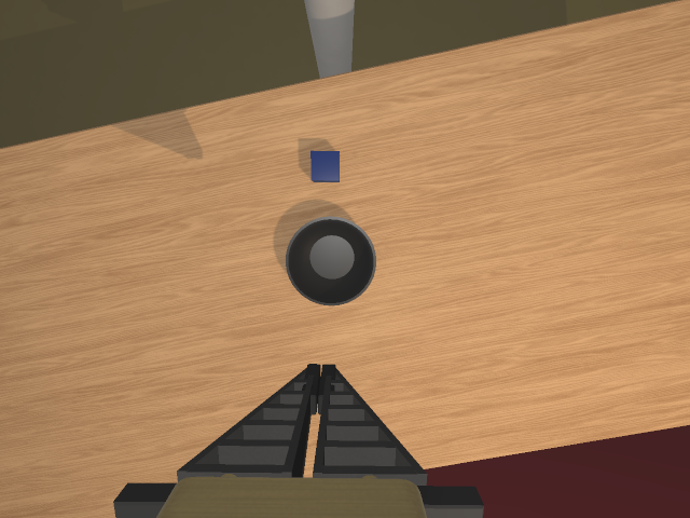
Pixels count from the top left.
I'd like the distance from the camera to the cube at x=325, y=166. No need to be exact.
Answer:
about 32 centimetres
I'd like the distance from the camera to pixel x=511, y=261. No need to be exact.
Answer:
about 37 centimetres
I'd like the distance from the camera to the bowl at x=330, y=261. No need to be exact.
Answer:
about 37 centimetres
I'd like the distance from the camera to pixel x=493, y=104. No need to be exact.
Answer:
about 34 centimetres
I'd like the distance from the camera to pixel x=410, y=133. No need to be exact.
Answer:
about 35 centimetres
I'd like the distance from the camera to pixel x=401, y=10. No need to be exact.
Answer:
about 113 centimetres
